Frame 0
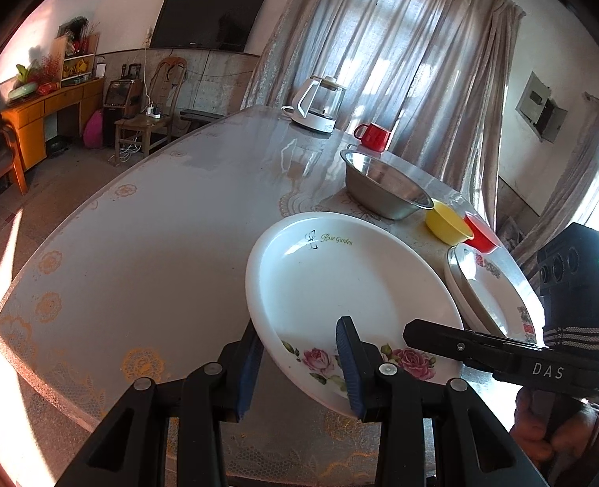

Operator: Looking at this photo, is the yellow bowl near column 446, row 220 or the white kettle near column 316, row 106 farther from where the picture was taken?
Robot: The white kettle
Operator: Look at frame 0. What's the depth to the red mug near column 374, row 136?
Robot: 73.5 centimeters
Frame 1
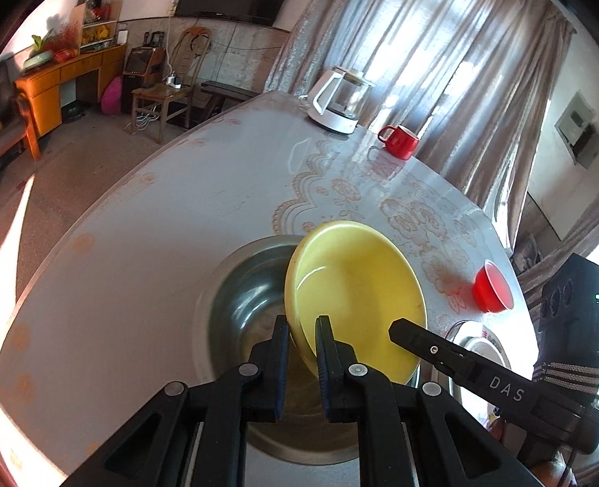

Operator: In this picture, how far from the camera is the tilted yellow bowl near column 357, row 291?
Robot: 17.9 centimeters
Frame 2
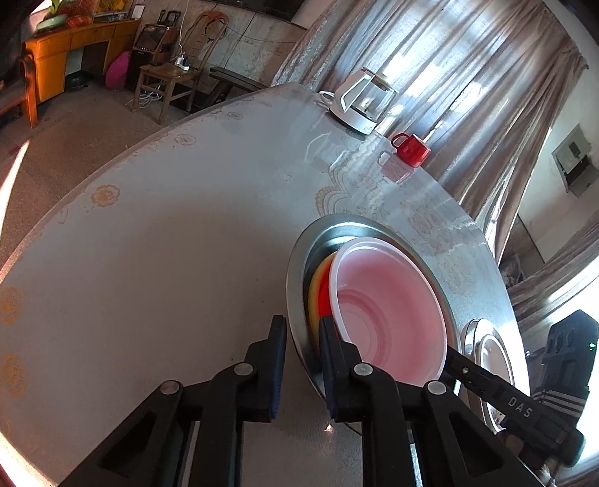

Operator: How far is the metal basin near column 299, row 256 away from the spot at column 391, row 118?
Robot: 186.3 centimeters
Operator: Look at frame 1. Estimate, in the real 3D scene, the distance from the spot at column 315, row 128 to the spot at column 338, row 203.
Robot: 30.0 centimeters
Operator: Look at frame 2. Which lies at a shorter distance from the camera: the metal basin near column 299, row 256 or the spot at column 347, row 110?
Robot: The metal basin near column 299, row 256
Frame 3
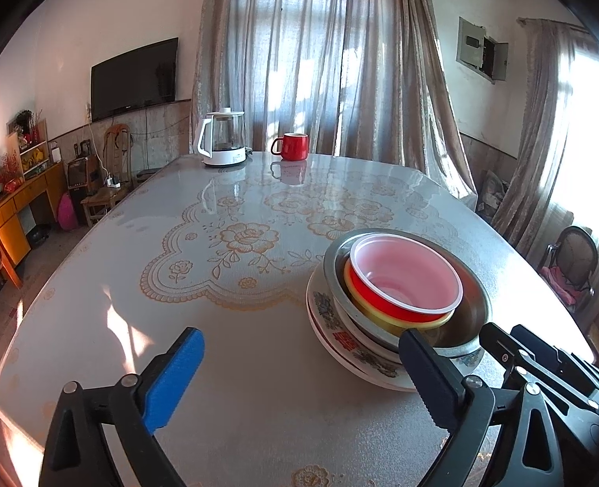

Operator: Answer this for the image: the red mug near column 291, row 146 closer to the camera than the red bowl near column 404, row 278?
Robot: No
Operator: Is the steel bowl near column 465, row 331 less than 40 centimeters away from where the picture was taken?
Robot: Yes
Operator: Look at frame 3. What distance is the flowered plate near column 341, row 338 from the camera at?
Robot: 18.3 centimeters
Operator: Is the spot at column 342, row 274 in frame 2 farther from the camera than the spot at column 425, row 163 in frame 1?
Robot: No
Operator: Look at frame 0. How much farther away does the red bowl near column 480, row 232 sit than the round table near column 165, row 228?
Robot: 19.0 centimeters
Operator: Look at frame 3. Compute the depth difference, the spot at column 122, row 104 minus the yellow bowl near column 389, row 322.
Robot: 131.0 centimeters
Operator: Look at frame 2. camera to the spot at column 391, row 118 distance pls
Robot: 156.8 centimeters
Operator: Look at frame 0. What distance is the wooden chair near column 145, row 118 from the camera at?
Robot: 154.2 centimeters
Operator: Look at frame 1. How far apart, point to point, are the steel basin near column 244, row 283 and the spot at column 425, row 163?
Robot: 197.0 centimeters
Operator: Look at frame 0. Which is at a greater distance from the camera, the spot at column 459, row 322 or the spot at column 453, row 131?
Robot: The spot at column 453, row 131
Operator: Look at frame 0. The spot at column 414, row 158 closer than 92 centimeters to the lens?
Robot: No
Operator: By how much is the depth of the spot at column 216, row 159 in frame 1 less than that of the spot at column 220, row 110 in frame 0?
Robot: 148.6 centimeters
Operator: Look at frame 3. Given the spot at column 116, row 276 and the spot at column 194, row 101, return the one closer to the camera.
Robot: The spot at column 116, row 276
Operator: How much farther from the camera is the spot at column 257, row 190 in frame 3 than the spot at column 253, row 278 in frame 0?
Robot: 42.2 centimeters
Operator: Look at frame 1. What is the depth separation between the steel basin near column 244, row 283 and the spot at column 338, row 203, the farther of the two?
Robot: 19.3 centimeters
